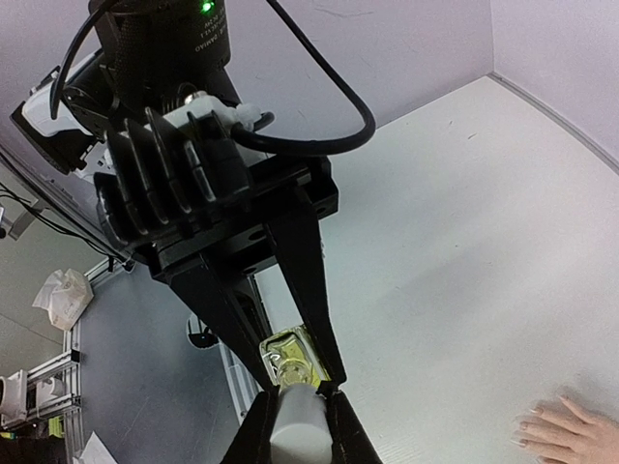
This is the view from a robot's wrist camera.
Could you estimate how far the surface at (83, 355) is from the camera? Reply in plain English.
I'd say 65.8 centimetres.
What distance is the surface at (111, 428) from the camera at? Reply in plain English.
52.0 centimetres or so.
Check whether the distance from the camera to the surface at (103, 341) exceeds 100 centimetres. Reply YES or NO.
NO.
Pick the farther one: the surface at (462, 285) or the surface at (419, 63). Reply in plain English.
The farther one is the surface at (419, 63).
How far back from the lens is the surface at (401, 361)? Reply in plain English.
The depth is 43.3 centimetres.
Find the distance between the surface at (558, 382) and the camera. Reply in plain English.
It's roughly 32.3 centimetres from the lens.
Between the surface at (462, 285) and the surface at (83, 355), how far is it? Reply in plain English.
Roughly 83.2 centimetres.
